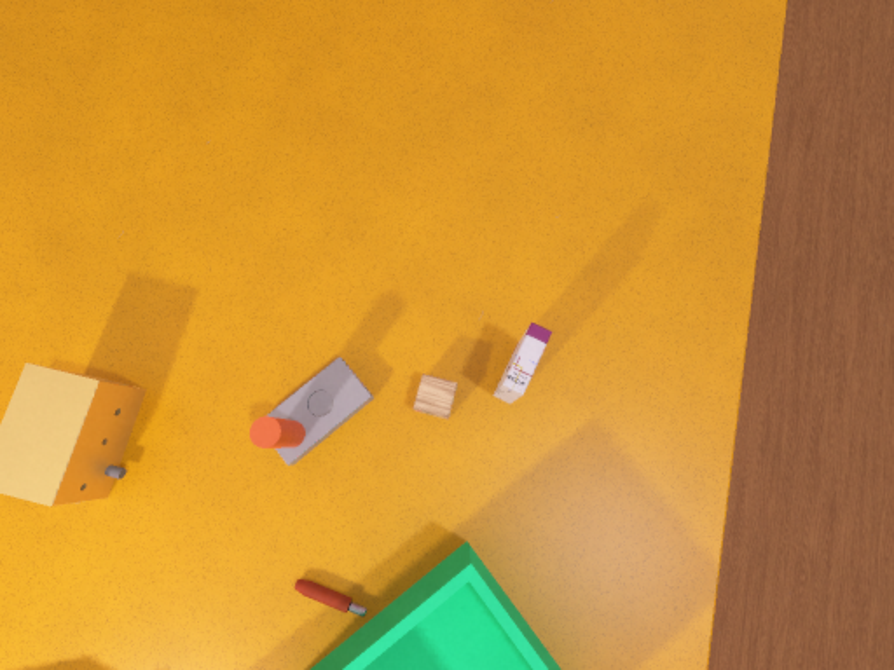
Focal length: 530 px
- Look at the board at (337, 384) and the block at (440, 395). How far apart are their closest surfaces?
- approximately 28mm
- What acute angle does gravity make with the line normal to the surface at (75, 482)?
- approximately 89 degrees
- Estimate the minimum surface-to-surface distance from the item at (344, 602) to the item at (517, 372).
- approximately 152mm
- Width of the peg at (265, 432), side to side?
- approximately 17mm
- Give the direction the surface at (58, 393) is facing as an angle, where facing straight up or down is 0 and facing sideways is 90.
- approximately 0 degrees
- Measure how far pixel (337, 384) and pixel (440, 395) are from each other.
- approximately 68mm
